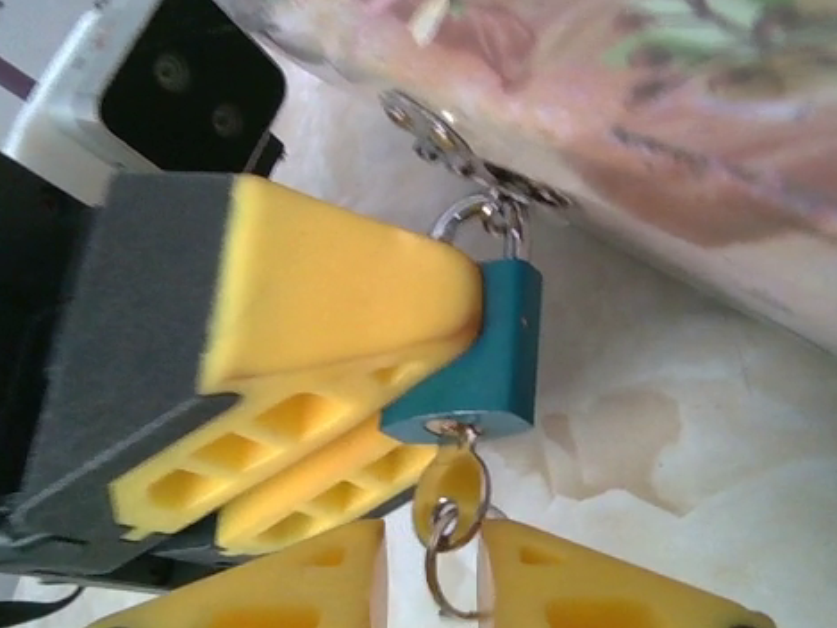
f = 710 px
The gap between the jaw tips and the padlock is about 2 centimeters.
